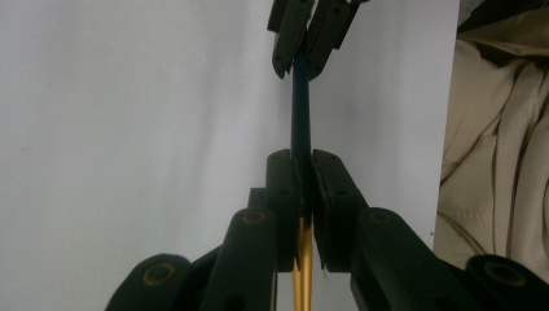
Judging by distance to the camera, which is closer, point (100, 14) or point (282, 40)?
point (282, 40)

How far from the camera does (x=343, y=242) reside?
0.246ft

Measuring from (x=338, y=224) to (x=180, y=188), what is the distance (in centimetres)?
12.2

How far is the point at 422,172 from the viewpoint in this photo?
0.201 meters

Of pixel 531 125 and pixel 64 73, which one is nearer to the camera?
pixel 64 73

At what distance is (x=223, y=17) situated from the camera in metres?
0.180

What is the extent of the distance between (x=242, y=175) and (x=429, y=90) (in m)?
0.149

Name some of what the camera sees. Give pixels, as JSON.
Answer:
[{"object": "slim pen-like rod", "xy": [299, 117]}]

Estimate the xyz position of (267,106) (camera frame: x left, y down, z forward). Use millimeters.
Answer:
(5, -31, 183)

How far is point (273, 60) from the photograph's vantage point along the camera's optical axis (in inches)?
5.28

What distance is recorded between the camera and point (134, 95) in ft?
0.553

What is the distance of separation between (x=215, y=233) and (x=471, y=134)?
0.943 ft

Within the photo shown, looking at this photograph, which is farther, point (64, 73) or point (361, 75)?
point (361, 75)

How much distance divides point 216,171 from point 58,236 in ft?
0.311

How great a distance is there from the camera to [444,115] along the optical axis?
0.206 meters

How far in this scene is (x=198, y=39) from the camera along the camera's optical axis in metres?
0.177

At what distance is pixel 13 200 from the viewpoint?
0.507 ft

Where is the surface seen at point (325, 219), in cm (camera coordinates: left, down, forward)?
(-1.4, 1.7, 7.5)
